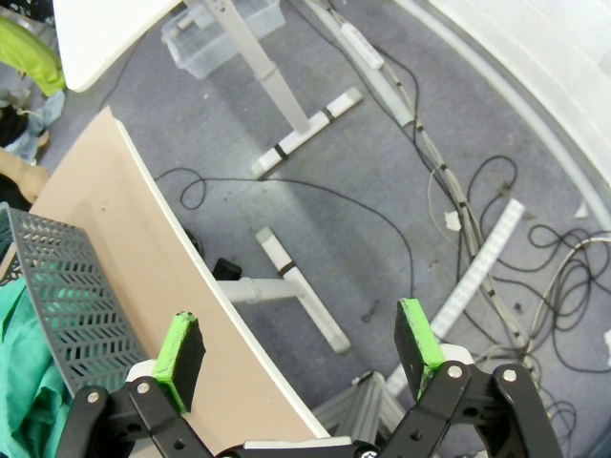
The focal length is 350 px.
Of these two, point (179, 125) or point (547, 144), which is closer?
point (547, 144)

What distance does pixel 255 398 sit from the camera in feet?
1.00

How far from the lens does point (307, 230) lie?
1.23 m

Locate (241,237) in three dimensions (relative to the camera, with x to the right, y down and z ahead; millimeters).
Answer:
(-243, 0, 1293)

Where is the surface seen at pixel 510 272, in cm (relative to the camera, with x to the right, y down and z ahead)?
(68.5, 11.8, 102.1)

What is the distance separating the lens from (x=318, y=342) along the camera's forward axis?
3.833 ft

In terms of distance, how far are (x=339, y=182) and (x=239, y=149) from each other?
0.43m

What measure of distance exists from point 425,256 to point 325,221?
0.36m

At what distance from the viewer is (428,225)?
1.12 metres

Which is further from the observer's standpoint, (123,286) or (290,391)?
(123,286)

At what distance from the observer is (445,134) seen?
113.9 centimetres

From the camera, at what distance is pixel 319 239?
121.2 cm

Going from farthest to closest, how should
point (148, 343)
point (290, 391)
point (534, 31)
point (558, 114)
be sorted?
point (558, 114) → point (534, 31) → point (148, 343) → point (290, 391)

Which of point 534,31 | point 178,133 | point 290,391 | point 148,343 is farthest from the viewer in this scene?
point 178,133

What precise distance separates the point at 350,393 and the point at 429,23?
1448 millimetres

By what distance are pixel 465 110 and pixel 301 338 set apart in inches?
40.20

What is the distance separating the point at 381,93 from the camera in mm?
1216

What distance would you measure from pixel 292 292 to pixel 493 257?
2.186 ft

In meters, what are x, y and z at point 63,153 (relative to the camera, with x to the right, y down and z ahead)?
(-1.448, -0.502, 1.677)

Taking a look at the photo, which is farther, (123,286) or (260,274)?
(260,274)

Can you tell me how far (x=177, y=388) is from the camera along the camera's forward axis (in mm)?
99

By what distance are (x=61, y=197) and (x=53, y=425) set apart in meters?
0.32

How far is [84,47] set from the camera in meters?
0.46
